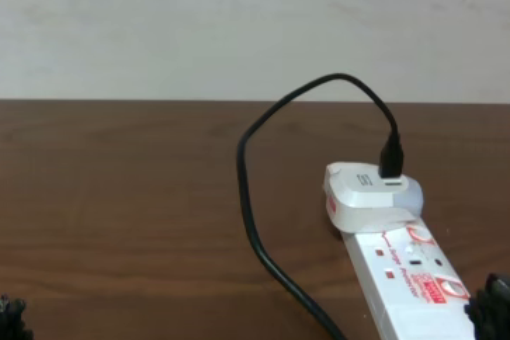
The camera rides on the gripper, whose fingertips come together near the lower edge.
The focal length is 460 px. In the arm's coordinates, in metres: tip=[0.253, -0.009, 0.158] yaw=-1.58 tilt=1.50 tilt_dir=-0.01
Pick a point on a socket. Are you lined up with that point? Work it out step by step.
Socket: pixel (415, 288)
Going straight down, the gripper lands: below the picture
Offset right in the picture: about 0.122 m
Offset up in the picture: about 0.150 m
Picture right, in the arm's axes = (cos(yaw), sin(yaw)) = (cos(-1.58), sin(-1.58)) = (-0.009, -1.000)
Picture up, in the arm's axes = (-sin(yaw), cos(yaw)) = (1.000, -0.009)
Move = offset right * picture right + offset up * picture up = 0.122 * (-0.009, -1.000) + 0.150 * (1.000, -0.009) = (0.149, -0.123) m
Target = tip + move = (0.253, -0.009) + (0.149, -0.123) = (0.402, -0.132) m
Distance to move = sqrt(0.149^2 + (-0.123)^2) = 0.193 m
Lined up (within 0.02 m)? 0.193 >= 0.02, so no
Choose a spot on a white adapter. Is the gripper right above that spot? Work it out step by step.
White adapter: pixel (367, 195)
Going straight down, the gripper lands: below the picture
Offset right in the picture: about 0.102 m
Offset up in the picture: about 0.218 m
Picture right, in the arm's axes = (cos(yaw), sin(yaw)) = (cos(-1.58), sin(-1.58)) = (-0.009, -1.000)
Picture up, in the arm's axes = (-sin(yaw), cos(yaw)) = (1.000, -0.009)
Move = offset right * picture right + offset up * picture up = 0.102 * (-0.009, -1.000) + 0.218 * (1.000, -0.009) = (0.217, -0.104) m
Target = tip + move = (0.253, -0.009) + (0.217, -0.104) = (0.470, -0.113) m
Distance to move = sqrt(0.217^2 + (-0.104)^2) = 0.241 m
Lined up (within 0.02 m)? 0.241 >= 0.02, so no
